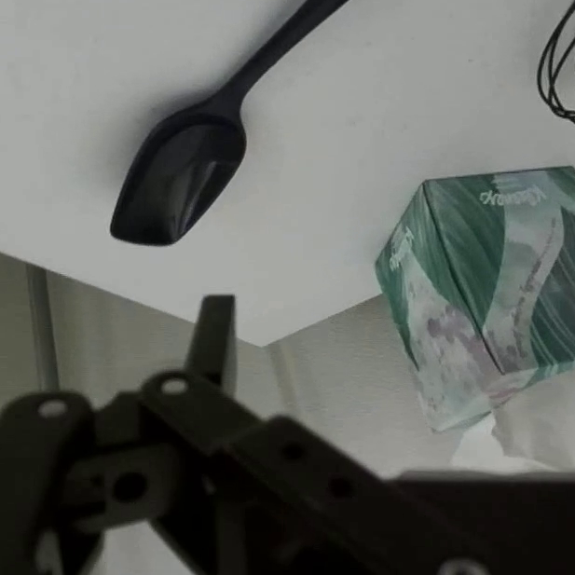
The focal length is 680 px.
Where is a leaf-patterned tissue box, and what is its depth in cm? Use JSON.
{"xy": [503, 277], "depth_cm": 40.1}
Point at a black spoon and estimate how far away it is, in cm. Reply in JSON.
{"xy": [188, 158], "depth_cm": 31.5}
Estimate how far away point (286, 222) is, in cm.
42.6
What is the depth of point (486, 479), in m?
0.097
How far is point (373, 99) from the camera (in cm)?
34.2
